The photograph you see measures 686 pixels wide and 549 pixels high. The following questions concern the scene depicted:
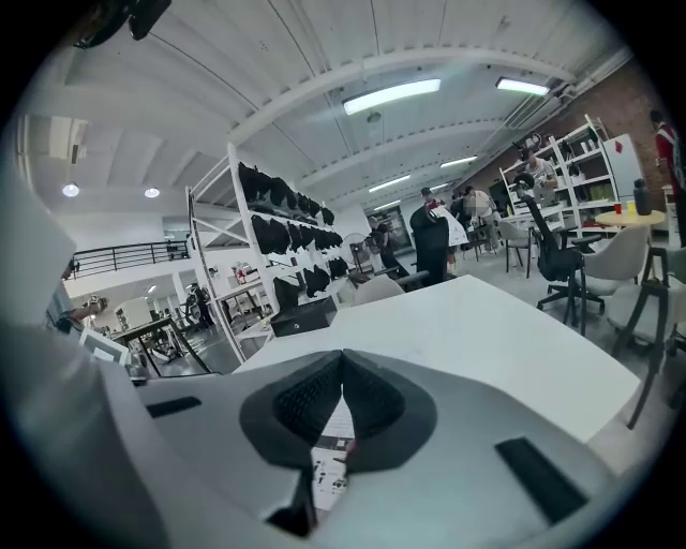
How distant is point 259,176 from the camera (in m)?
0.93

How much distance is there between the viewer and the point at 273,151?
199.7cm

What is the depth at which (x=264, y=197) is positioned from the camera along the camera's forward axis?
3.563 feet

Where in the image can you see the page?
(328,463)

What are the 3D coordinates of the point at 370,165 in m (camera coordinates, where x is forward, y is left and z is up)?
(3.241, -0.614, 2.369)

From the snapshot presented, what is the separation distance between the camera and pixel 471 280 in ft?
1.52

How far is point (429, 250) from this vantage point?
1.06 meters

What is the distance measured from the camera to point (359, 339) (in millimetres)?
397

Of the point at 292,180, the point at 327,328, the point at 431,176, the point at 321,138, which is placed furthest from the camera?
the point at 431,176

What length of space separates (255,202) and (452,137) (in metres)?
4.12

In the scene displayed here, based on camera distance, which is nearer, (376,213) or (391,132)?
(391,132)

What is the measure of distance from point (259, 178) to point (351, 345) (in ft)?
3.68

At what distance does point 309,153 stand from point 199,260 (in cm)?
240.8

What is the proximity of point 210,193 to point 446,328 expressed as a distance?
5.427ft

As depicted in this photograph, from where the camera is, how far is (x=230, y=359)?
165.1 centimetres

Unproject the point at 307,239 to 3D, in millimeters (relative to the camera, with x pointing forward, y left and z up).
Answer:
(1454, 332, 287)

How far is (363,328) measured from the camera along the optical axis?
44.6 cm

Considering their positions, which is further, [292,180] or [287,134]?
[292,180]
